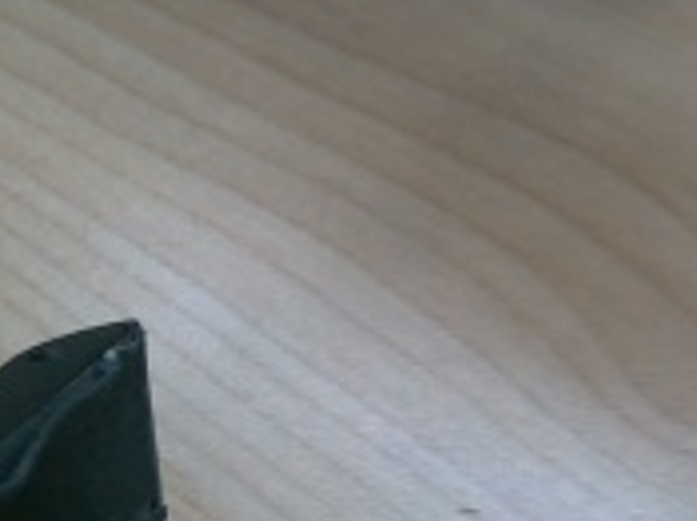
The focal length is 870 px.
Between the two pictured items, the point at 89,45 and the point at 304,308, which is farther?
the point at 89,45

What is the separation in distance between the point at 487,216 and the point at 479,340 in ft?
0.08

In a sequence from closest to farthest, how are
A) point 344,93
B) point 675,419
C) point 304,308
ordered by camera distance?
point 675,419 → point 304,308 → point 344,93

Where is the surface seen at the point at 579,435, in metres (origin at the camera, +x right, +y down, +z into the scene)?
(0.035, 0.026, 0.125)

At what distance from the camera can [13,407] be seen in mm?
75

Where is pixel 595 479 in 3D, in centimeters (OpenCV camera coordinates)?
(3.6, 3.2, 12.1)

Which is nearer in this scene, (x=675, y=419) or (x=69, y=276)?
(x=675, y=419)

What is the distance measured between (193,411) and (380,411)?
2.9 cm

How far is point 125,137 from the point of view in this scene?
17.1 centimetres

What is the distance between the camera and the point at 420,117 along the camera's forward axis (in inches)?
6.45

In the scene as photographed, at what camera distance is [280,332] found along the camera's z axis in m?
0.14

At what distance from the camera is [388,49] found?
0.573 feet

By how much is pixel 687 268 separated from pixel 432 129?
0.05 metres

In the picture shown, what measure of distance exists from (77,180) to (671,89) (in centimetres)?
11.1

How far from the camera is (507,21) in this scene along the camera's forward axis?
0.17 meters

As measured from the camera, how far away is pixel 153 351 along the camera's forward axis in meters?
0.14

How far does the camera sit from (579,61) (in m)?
0.17

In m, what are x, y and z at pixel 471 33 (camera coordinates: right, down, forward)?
(0.025, -0.045, 0.174)

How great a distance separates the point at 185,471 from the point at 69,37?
3.90 inches

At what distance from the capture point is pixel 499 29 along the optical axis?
0.569 feet

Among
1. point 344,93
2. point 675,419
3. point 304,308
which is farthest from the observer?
point 344,93

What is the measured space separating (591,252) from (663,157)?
0.98 inches
